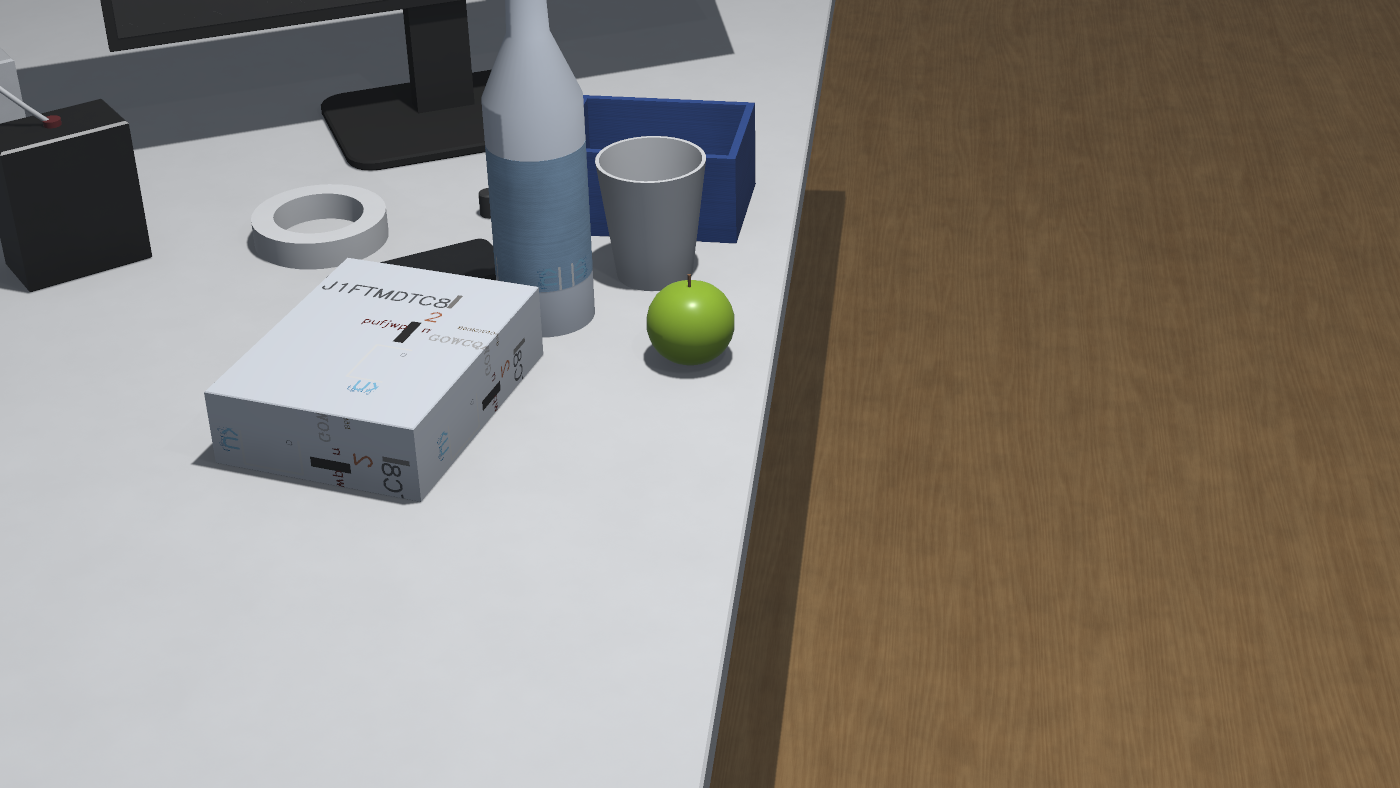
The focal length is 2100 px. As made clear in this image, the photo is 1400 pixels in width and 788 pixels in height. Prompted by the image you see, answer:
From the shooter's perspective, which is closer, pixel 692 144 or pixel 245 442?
pixel 245 442

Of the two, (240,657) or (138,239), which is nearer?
(240,657)

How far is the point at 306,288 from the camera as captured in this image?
5.619 feet

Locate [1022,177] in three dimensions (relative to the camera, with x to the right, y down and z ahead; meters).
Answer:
(0.601, -0.404, 3.916)

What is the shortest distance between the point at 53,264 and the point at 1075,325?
206.2 cm

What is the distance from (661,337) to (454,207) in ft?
1.149

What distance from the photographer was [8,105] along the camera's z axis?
1923 millimetres

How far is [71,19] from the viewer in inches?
88.51

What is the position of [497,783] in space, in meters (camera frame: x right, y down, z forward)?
(-0.115, 0.222, 1.195)

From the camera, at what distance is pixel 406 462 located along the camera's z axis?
1.428m

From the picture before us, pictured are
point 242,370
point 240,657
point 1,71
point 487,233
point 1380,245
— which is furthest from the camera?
point 1380,245

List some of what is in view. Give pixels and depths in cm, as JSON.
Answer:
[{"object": "monitor", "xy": [358, 117], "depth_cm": 198.3}, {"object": "cup", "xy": [652, 209], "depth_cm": 164.6}]

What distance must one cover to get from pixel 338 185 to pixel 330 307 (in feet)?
0.955

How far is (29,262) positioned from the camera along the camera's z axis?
170.4 cm

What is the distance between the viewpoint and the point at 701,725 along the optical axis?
4.050ft

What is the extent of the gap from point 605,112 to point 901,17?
289.2cm

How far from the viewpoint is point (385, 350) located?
4.929 feet

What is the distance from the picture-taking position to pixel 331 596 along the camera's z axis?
135.2cm
